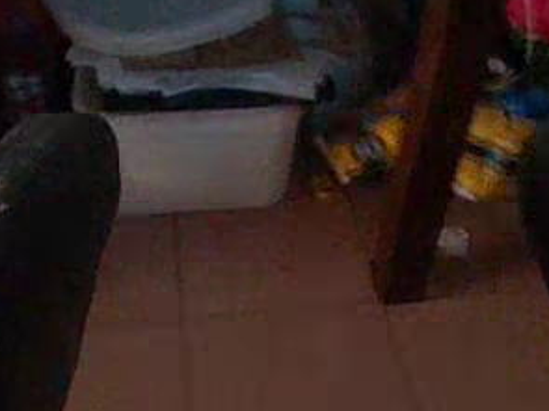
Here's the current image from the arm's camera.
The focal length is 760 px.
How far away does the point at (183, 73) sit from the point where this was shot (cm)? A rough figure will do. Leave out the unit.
93
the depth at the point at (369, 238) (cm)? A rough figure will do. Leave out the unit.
108
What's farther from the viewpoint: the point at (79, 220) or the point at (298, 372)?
point at (298, 372)
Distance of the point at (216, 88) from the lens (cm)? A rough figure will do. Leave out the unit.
94
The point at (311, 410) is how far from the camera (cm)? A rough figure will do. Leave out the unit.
92
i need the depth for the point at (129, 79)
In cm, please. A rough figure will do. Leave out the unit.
92
